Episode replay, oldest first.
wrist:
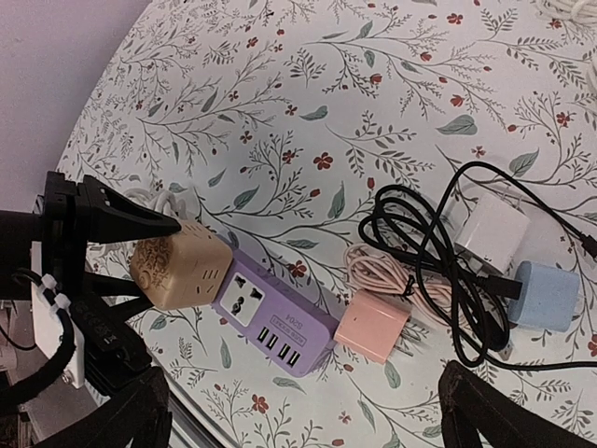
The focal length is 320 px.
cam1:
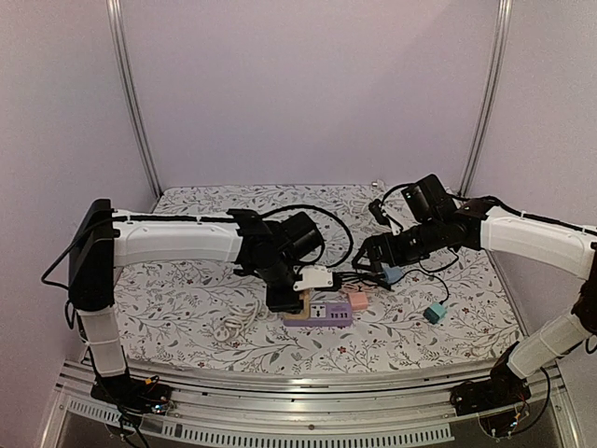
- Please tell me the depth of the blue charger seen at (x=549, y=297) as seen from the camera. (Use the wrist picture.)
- 157 millimeters.
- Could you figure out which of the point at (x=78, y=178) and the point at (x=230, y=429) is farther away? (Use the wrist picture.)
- The point at (x=78, y=178).
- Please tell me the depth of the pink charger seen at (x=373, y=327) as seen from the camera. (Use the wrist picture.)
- 207 millimeters.
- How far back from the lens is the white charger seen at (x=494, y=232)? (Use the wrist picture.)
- 184 millimeters.
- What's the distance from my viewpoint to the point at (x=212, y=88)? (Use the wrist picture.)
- 357 millimeters.
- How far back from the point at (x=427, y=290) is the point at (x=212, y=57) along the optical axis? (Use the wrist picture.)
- 163 millimeters.
